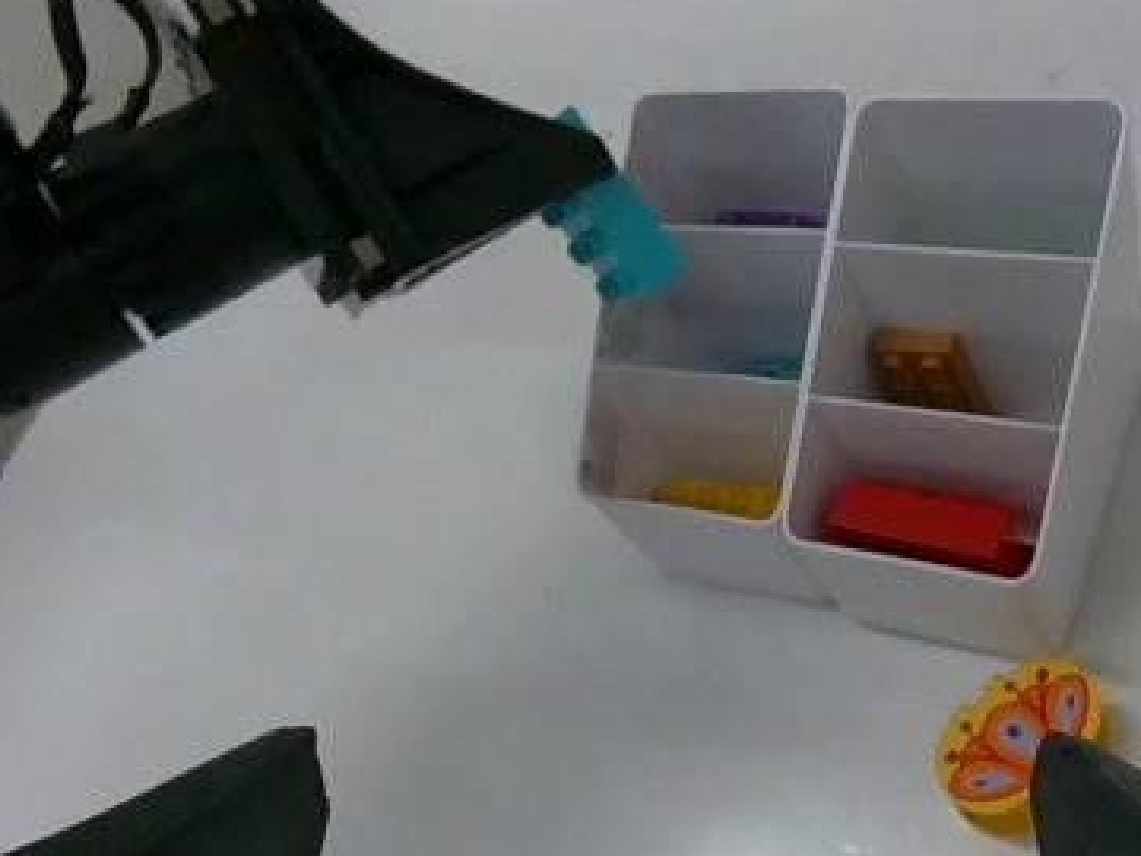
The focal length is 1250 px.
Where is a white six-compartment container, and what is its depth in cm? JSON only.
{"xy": [980, 214], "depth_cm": 46.5}
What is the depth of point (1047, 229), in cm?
45.9
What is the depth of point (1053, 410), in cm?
48.4
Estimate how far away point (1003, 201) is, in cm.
45.5
